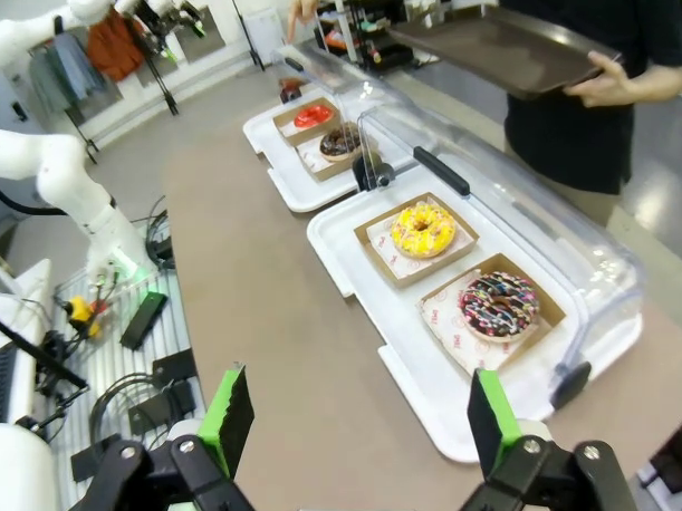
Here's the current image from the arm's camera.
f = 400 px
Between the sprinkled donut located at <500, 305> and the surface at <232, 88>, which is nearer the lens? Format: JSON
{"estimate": "sprinkled donut located at <500, 305>"}
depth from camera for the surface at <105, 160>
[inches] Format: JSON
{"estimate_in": 132.9}
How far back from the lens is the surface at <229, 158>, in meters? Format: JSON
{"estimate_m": 0.939}
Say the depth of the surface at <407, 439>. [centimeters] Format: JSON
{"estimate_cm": 42.0}
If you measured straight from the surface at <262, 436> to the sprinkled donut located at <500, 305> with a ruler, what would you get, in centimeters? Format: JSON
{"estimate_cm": 33.2}
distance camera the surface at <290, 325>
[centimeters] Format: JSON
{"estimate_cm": 56.8}
